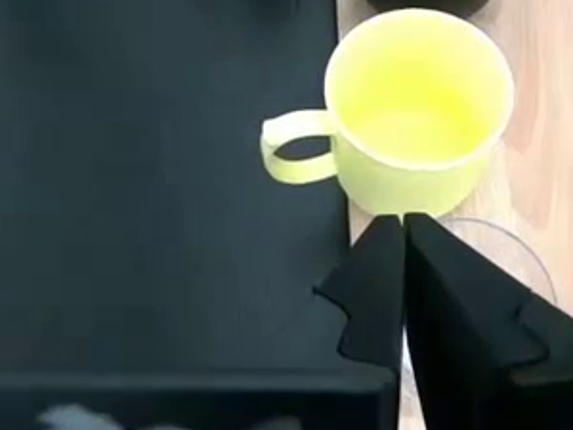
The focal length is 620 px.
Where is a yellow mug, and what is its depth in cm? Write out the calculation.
Location: (419, 83)
Opposite edges: (357, 202), (426, 10)
Size in the image = √((426 − 357)² + (202 − 10)²) = 204 px
Physical size ≈ 10.2 cm
Distance = focal length × physical size / size in the image = 620 × 10.2 / 204 = 31.0 cm
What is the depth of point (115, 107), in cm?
42.1
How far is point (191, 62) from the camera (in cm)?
43.9
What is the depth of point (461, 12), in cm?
35.7
